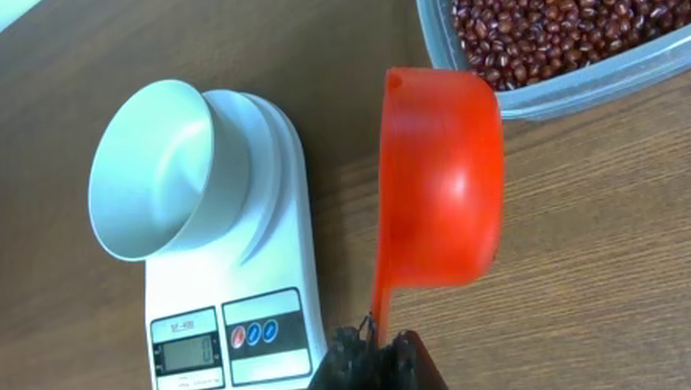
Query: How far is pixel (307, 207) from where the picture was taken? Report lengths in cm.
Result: 35.4 cm
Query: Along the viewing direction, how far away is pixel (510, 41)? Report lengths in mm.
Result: 252 mm
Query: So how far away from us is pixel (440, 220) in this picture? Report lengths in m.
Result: 0.092 m
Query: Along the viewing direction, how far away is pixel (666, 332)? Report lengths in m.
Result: 0.236 m
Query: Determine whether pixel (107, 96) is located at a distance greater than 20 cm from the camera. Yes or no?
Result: Yes
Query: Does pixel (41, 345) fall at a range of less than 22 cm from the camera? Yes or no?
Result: No
